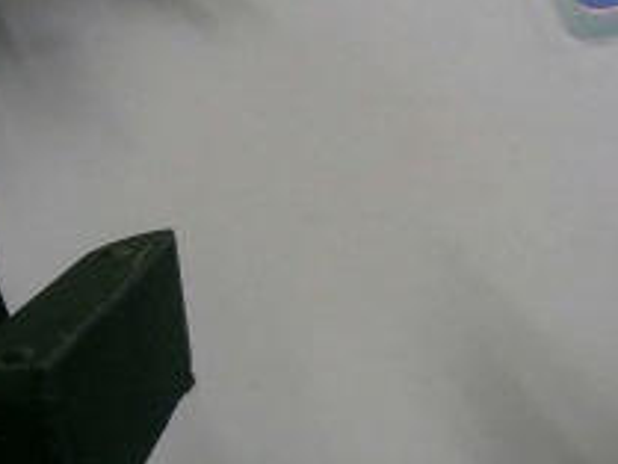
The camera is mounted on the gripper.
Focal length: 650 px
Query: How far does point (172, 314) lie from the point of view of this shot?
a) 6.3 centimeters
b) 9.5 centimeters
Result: b) 9.5 centimeters
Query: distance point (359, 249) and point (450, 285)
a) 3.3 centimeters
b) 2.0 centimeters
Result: a) 3.3 centimeters
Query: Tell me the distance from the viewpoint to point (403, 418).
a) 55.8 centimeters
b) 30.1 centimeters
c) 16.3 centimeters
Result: c) 16.3 centimeters
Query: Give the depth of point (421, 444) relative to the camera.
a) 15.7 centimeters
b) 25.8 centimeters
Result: a) 15.7 centimeters
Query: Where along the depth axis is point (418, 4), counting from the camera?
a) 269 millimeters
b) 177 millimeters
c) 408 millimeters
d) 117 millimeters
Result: a) 269 millimeters
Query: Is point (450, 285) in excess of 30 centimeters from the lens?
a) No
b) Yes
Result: a) No
